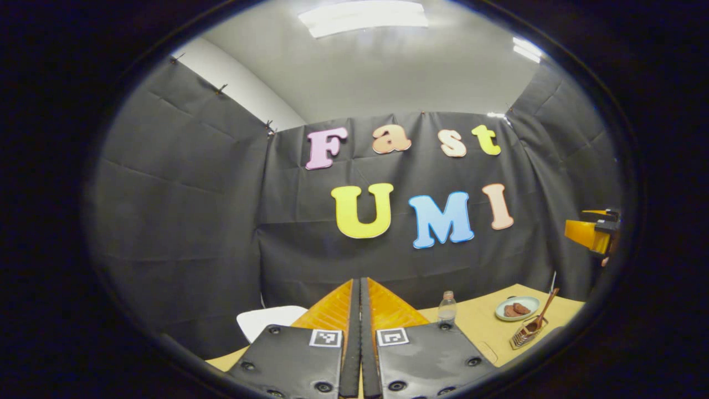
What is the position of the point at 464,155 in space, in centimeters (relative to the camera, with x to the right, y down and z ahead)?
(67.5, -32.2, 91.3)

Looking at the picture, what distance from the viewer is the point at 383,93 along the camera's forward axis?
2.228 meters

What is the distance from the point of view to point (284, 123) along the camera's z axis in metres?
2.505

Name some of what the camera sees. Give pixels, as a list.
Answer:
- white chair [268,321]

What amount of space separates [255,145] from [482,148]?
1622 mm

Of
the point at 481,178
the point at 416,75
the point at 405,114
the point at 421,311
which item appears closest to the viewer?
the point at 421,311

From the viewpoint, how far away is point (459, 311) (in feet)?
1.800

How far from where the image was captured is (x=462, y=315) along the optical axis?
506 millimetres

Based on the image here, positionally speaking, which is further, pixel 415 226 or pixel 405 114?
pixel 405 114

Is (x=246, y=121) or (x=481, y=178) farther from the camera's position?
(x=246, y=121)

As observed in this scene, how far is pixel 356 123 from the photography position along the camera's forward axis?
3.925 feet

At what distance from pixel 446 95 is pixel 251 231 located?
2.970 metres

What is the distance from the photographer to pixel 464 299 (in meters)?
0.637

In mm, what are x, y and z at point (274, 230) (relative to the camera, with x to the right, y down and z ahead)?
(-511, 212, 1022)

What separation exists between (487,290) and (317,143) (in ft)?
4.889

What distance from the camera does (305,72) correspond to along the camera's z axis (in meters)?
1.856

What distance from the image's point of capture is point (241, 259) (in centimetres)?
86.4

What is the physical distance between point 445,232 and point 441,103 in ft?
8.040
